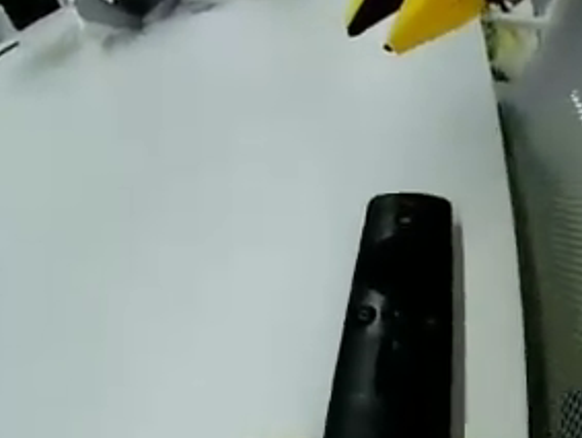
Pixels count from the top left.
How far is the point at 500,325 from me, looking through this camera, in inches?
Looks like 5.7 inches.
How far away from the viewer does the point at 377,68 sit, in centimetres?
Roughly 32.6 centimetres.
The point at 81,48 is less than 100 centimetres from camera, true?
yes
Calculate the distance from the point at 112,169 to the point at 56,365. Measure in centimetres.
Close to 14.4 centimetres.
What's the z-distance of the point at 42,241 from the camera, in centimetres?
I'd say 23.5 centimetres.
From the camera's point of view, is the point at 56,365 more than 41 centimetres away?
no
